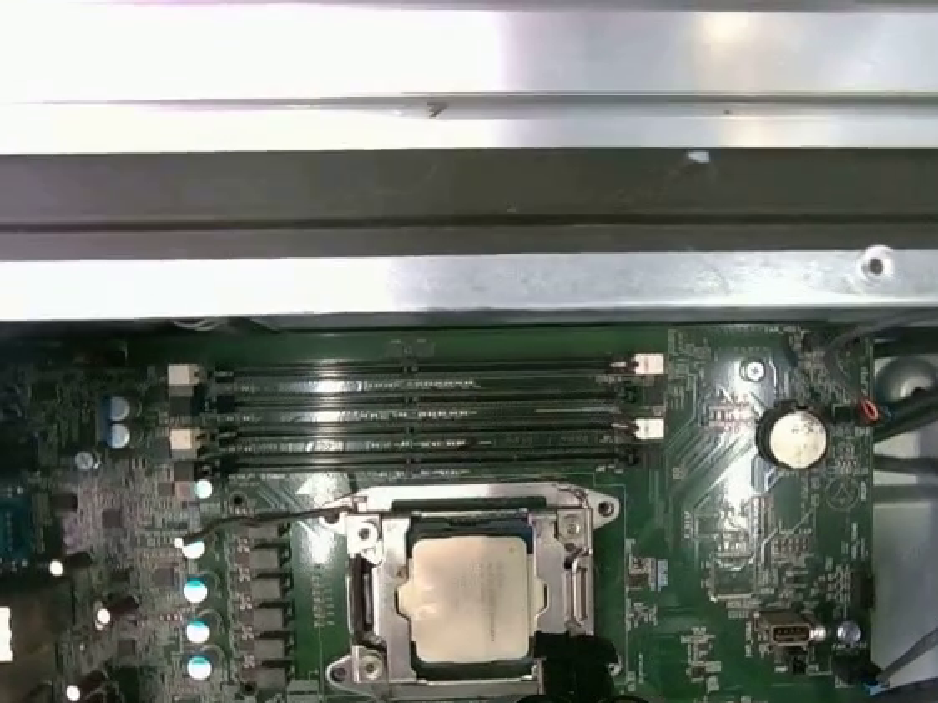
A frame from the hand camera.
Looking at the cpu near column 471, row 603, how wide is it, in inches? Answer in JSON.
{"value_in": 2}

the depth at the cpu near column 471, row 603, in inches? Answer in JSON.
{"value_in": 9}

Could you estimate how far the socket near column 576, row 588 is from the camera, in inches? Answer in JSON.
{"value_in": 9}

